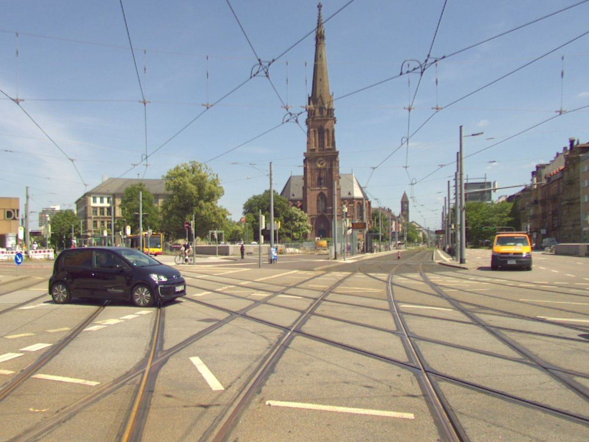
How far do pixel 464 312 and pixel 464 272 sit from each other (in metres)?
15.0

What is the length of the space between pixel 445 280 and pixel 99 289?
43.0ft

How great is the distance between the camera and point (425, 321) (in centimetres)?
897

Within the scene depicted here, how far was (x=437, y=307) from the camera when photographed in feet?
35.9

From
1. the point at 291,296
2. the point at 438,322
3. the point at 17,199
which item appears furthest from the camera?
the point at 17,199

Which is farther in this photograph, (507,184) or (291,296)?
(507,184)

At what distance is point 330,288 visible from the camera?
50.6 ft

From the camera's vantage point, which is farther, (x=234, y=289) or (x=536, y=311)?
(x=234, y=289)

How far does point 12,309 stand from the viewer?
10.3 meters

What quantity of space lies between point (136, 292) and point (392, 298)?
6.55 m

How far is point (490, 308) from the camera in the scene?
1104 cm

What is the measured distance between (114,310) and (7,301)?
12.8ft

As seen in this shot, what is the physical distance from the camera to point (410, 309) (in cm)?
1062

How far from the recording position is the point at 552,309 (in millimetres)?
10649

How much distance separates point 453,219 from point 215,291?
111ft

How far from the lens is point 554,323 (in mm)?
8930

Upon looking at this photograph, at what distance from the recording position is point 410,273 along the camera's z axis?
2325cm

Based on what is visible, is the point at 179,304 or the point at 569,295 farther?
the point at 569,295

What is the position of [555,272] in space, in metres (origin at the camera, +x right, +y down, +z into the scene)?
(11.70, 2.29, 23.44)

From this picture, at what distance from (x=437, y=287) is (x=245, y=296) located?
6.61 m

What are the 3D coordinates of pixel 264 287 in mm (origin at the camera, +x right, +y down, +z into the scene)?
(-1018, 2138, 15894)

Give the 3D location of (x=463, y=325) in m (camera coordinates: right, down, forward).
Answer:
(2.88, 1.75, 8.69)

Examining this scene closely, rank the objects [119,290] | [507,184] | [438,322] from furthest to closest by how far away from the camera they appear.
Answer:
[507,184] > [119,290] > [438,322]
